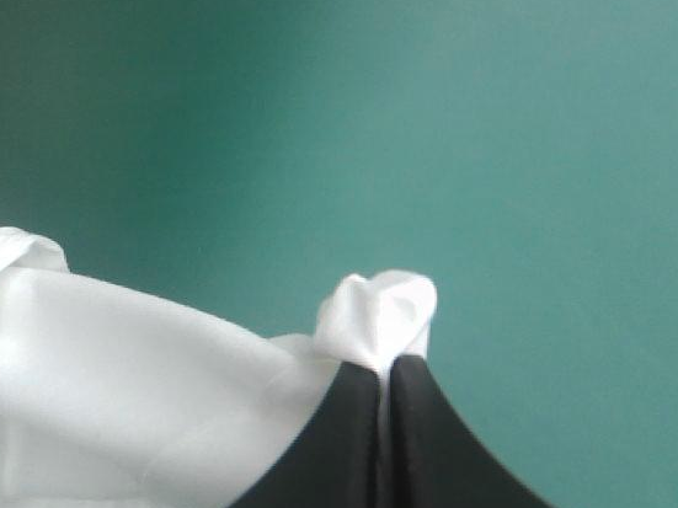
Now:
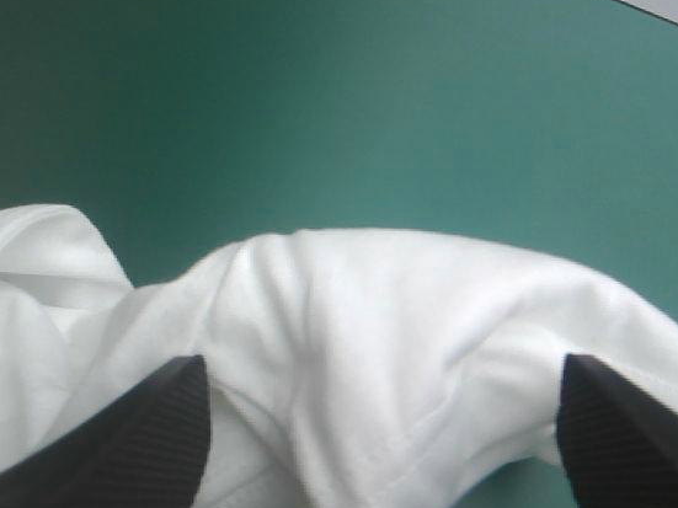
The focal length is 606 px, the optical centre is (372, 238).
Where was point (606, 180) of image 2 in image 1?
out of view
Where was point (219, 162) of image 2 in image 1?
out of view
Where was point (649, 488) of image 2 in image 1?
on the gripper
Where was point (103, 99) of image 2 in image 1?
out of view
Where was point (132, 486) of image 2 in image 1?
on the gripper
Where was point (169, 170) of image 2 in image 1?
out of view
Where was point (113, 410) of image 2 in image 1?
on the gripper
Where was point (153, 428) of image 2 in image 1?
on the gripper
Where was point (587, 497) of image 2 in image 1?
on the gripper
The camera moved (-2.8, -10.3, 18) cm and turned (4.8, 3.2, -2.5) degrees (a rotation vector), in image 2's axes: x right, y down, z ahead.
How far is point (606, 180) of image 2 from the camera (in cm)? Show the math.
Same point in image 1: out of view, so can't triangulate
Estimated depth ≈ 27.0 cm
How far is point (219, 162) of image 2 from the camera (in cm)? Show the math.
Same point in image 1: out of view, so can't triangulate
Estimated depth ≈ 23.8 cm
